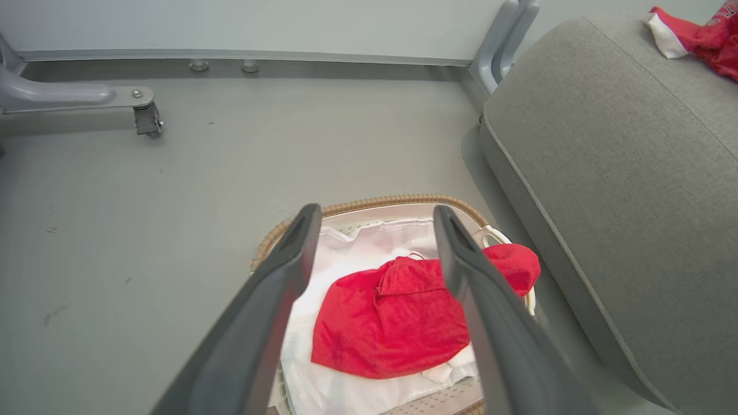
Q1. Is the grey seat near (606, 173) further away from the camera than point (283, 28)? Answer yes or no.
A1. no

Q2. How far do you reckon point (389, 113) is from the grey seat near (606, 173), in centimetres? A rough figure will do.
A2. 43 centimetres or so.

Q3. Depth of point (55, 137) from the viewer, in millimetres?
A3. Roughly 456 millimetres from the viewpoint.

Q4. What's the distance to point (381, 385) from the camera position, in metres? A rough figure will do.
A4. That's 0.33 metres.

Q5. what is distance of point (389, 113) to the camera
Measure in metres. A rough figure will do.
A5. 0.66 metres.

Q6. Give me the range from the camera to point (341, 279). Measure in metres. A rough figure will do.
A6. Around 0.37 metres.

